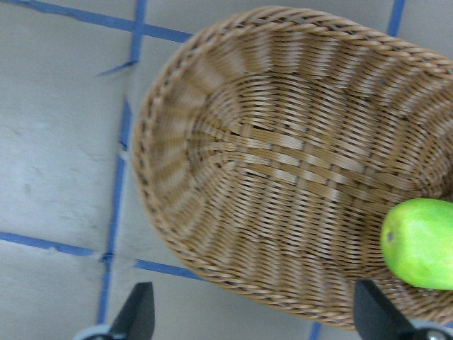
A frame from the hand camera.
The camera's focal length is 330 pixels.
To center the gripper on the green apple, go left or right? right
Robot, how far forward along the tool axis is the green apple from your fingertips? 12.6 cm
